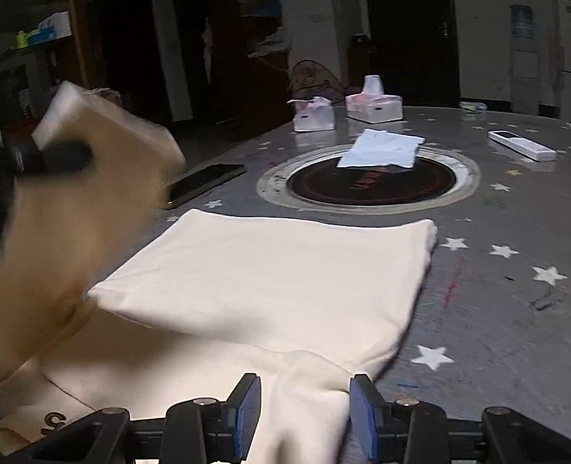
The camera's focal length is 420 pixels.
Checking: how far is pixel (364, 152) from my camera right now?
A: 4.3 ft B: 1.1 ft C: 2.2 ft D: 0.6 ft
C
Checking: how far is pixel (239, 108) from my camera right now?
A: 13.1 ft B: 28.5 ft C: 6.1 ft D: 61.6 ft
A
Checking: how far is pixel (338, 81) from my camera right now?
A: 13.6 ft B: 7.6 ft
A
